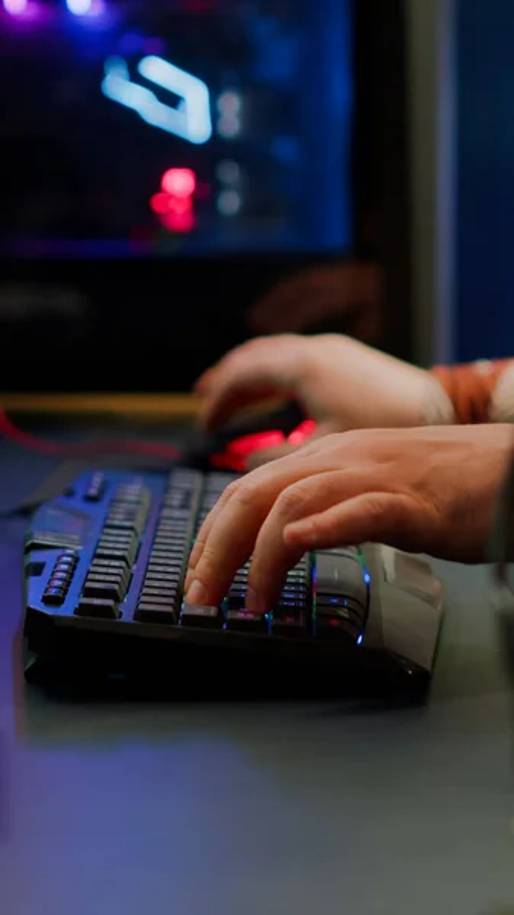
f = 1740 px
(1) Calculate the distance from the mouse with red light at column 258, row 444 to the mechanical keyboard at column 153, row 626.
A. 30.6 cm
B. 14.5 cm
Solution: A
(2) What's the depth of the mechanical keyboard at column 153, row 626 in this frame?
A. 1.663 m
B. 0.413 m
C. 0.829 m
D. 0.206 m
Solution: C
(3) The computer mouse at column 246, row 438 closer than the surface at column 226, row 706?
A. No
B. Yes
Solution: A
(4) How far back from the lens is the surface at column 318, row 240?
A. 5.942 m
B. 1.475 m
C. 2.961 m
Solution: B
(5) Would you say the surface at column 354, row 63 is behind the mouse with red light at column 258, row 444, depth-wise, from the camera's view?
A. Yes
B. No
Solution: A
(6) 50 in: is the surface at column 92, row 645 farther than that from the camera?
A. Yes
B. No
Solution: B
